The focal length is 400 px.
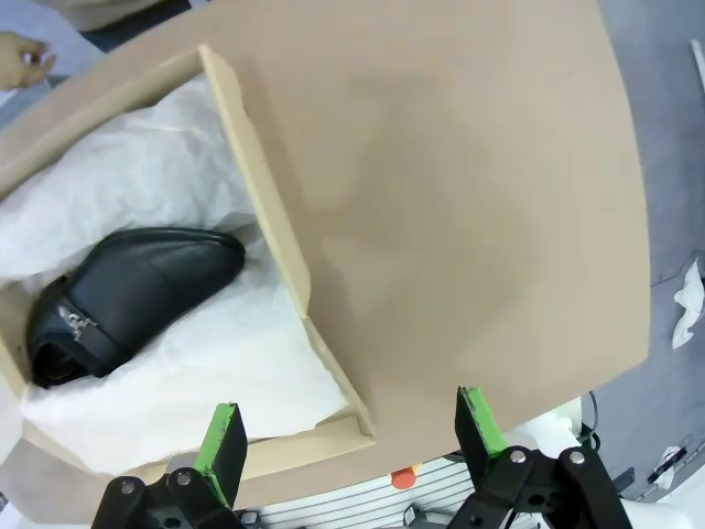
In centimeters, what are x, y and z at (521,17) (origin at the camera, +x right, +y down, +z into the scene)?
(18.2, -27.5, 34.3)

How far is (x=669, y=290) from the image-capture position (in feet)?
4.712

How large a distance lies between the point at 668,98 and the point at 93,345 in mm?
1960

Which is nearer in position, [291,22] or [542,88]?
[291,22]

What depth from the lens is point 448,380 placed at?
17.93 inches

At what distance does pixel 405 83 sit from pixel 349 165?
0.327 ft

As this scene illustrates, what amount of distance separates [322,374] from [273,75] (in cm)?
28.0

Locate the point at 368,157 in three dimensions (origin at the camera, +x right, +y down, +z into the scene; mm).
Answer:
(16, -111, 376)

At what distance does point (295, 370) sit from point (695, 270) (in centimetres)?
196.5

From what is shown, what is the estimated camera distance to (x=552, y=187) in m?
0.399

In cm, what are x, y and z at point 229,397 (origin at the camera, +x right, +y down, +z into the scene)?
(-11.1, 11.3, 34.2)

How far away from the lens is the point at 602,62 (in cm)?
36.0

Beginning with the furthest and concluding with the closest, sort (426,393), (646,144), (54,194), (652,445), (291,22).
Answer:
(652,445), (646,144), (426,393), (291,22), (54,194)

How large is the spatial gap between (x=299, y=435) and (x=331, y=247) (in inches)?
9.32

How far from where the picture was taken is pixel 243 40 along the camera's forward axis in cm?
33.4

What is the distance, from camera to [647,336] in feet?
1.548

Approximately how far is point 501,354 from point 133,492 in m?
0.439

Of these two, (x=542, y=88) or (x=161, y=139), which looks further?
(x=542, y=88)

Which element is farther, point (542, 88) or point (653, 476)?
point (653, 476)

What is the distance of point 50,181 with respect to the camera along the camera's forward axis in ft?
0.845

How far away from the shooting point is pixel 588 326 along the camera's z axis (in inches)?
17.87

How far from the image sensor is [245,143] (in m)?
0.277

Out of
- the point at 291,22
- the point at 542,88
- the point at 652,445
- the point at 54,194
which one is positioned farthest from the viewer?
the point at 652,445
